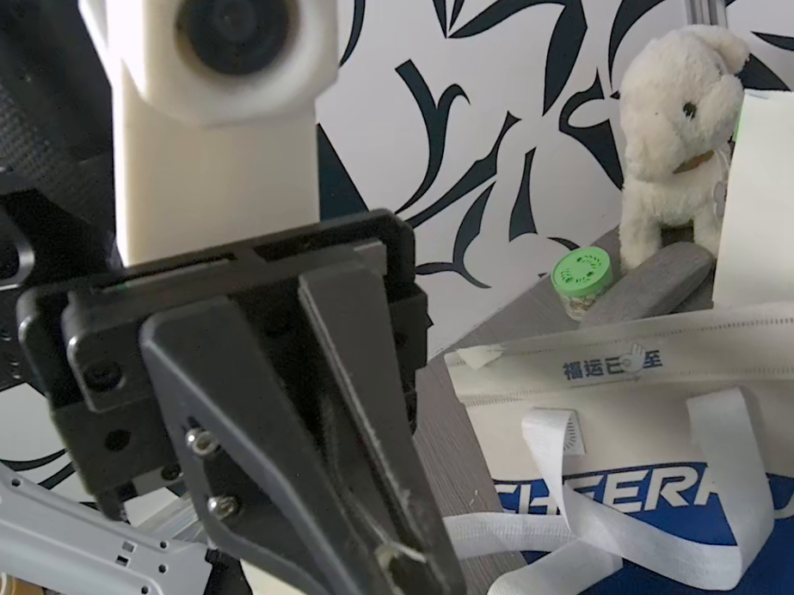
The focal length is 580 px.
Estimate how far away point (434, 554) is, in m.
0.12
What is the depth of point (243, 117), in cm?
11.4
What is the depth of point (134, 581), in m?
0.43
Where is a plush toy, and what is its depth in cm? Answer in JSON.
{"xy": [682, 88], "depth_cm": 52.4}
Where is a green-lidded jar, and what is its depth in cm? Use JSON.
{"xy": [585, 275], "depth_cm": 64.5}
